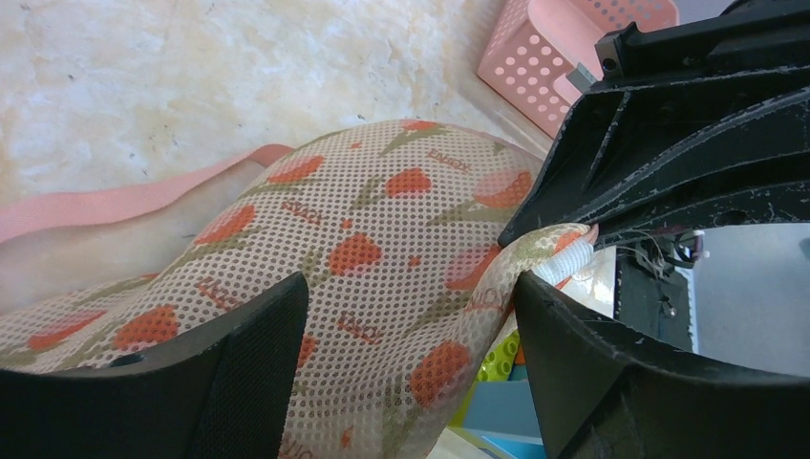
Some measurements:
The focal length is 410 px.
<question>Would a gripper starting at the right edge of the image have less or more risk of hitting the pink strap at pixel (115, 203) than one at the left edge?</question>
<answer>less</answer>
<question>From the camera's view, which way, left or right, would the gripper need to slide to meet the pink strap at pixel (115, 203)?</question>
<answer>left</answer>
